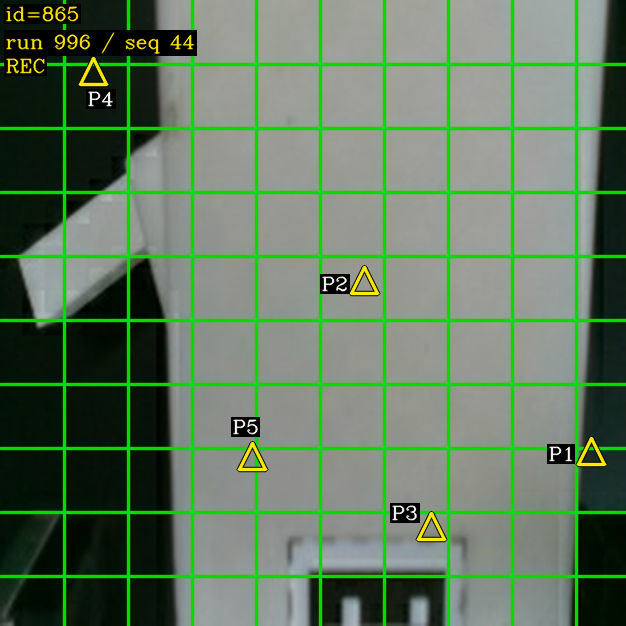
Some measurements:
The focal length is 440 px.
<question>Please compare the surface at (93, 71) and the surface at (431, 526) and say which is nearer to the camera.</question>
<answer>surface at (431, 526)</answer>
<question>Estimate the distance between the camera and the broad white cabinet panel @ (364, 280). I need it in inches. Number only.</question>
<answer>2.3</answer>
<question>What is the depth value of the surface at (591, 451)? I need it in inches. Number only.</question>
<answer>9.5</answer>
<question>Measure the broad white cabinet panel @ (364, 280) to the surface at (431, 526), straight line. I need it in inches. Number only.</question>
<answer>0.9</answer>
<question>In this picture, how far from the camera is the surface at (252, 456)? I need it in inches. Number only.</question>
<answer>2.4</answer>
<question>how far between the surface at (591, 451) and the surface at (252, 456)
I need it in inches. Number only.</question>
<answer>9.6</answer>
